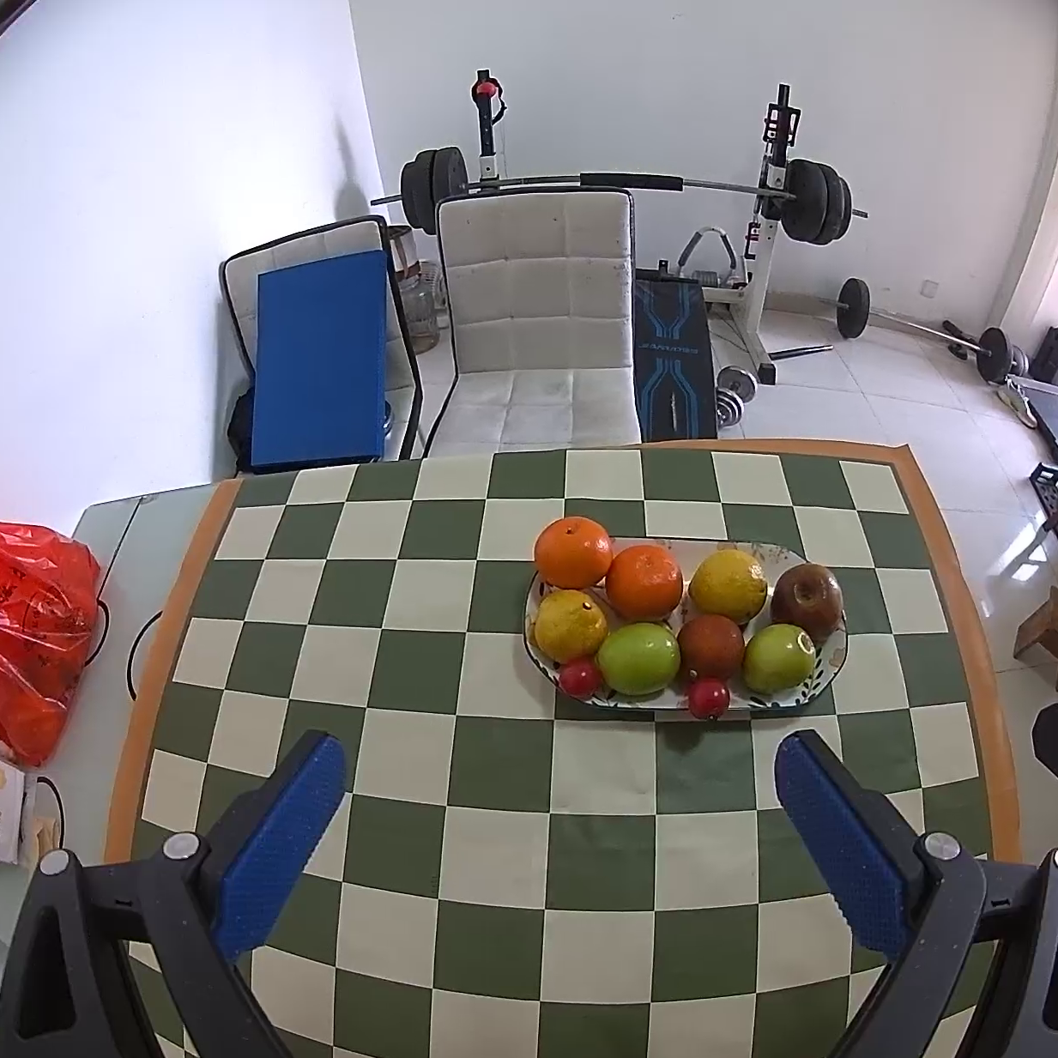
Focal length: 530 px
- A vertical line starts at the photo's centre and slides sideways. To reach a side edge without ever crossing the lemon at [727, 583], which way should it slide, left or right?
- Left
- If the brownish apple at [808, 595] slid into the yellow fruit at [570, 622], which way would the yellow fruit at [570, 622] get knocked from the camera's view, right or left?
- Left
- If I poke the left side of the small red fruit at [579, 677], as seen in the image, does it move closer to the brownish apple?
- Yes
